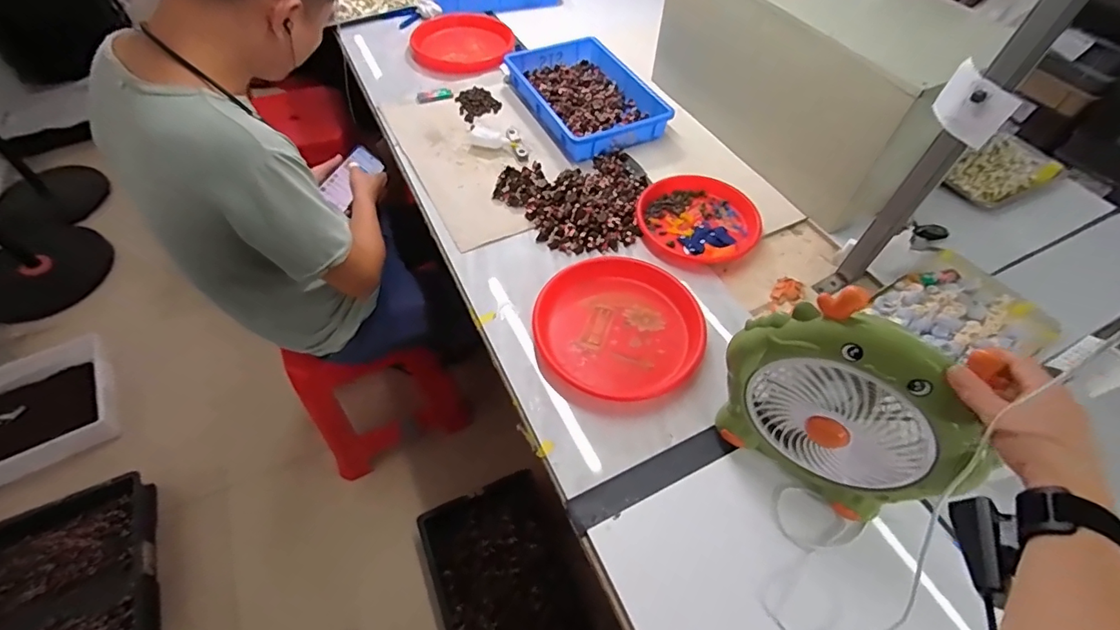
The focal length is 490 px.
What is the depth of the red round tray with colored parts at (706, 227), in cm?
82.7
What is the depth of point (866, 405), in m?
0.485
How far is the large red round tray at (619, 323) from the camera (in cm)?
70.9
